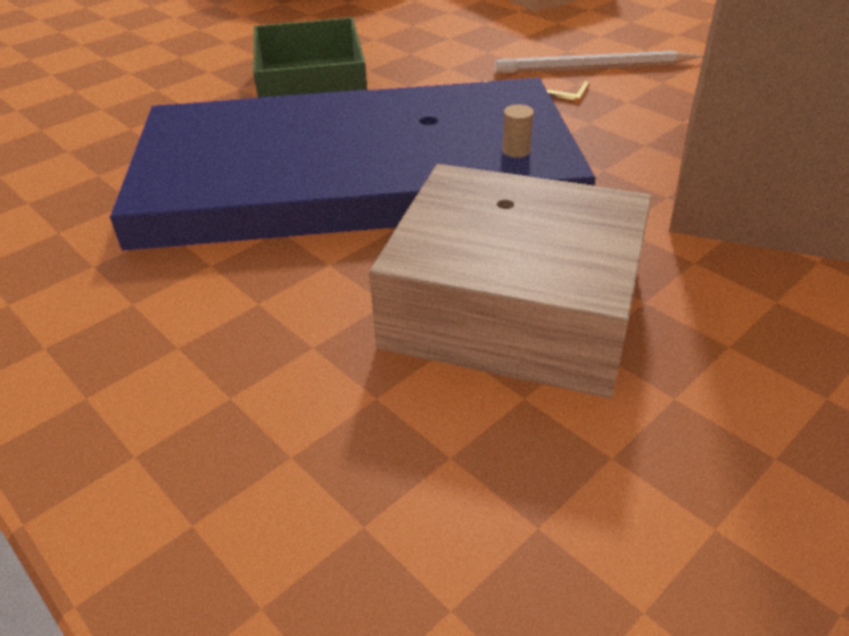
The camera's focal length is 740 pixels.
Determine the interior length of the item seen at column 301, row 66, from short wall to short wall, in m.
0.06

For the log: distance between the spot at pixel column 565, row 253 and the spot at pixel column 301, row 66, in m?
0.20

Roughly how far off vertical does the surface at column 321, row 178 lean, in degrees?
90

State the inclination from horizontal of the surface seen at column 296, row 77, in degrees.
90

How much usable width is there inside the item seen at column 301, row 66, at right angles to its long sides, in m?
0.05

